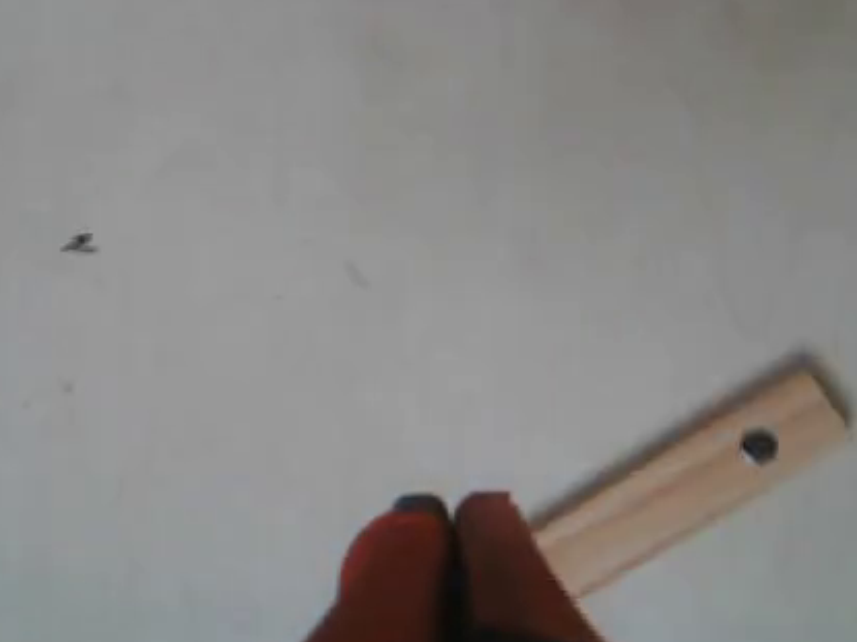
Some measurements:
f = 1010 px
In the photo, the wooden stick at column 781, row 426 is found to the right of the gripper.
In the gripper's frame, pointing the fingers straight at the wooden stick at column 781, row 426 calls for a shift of 7.3 cm to the right and 3.4 cm down.
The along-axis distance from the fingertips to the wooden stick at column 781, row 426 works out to 10.0 cm.
